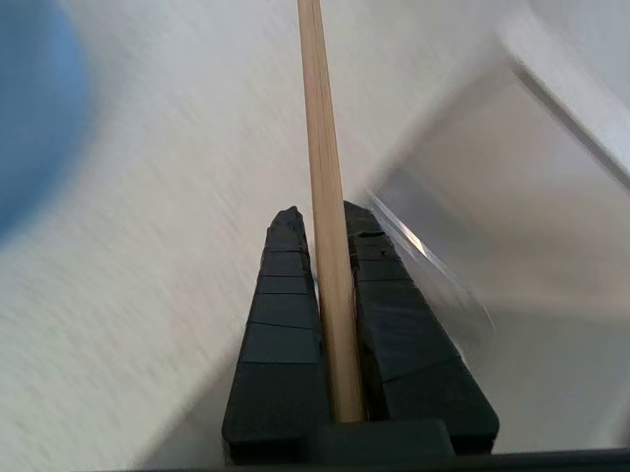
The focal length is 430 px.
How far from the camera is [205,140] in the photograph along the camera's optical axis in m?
0.258

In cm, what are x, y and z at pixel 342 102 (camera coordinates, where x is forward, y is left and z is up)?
(25.8, -1.6, 8.0)

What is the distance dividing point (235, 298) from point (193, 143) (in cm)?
9.8

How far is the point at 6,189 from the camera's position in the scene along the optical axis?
0.230 m

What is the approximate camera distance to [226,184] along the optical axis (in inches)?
10.20

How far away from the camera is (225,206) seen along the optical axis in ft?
0.847

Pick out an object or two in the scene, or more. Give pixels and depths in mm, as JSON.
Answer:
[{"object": "pale countertop", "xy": [166, 132], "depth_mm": 255}]

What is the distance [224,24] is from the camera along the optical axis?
26.4 cm

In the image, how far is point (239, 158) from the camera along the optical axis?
261 mm

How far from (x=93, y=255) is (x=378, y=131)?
18.3cm

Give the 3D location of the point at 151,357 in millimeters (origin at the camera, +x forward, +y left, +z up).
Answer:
(244, 96, -71)

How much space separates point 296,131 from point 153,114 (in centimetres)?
8.8

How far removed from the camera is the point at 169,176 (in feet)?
0.833

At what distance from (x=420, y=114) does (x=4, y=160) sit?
0.246 meters

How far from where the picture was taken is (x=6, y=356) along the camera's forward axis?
223mm
